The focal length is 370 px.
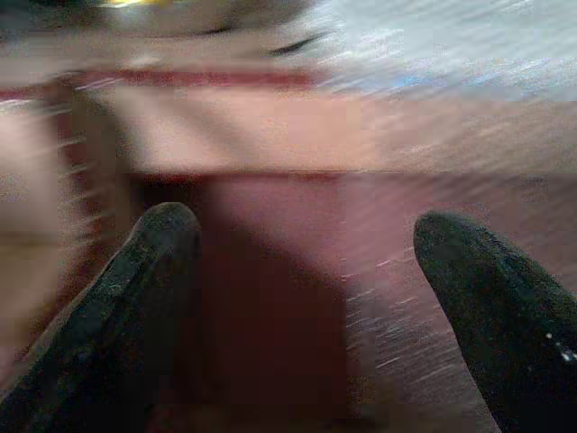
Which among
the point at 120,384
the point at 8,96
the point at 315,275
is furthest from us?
the point at 315,275

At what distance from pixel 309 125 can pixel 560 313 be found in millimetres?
224

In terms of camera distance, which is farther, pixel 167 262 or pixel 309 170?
pixel 309 170

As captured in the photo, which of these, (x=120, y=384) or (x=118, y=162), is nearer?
(x=120, y=384)

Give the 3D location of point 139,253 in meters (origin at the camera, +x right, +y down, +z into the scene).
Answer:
(-0.030, 0.007, 0.073)

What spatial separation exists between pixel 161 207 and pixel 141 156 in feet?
0.73

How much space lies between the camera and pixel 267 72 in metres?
0.27

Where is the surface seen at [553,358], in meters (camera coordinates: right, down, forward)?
(0.041, 0.023, 0.058)

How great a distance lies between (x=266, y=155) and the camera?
0.29 m

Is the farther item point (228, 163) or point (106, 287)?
point (228, 163)

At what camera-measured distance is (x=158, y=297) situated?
0.240ft

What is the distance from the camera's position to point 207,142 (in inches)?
11.26

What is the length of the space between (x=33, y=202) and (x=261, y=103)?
0.18 m

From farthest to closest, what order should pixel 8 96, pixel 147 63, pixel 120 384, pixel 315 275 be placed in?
pixel 315 275
pixel 147 63
pixel 8 96
pixel 120 384

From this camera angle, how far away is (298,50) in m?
0.28

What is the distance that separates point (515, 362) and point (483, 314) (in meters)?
0.01

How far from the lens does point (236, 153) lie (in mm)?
291

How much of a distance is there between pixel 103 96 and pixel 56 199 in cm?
8.1

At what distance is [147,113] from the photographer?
0.885ft

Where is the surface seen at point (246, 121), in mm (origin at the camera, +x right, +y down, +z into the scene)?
(-34, -70, 273)

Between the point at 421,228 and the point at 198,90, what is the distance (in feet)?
0.69

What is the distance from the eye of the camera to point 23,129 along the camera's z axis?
22.6 cm

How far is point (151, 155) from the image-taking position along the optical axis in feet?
0.96
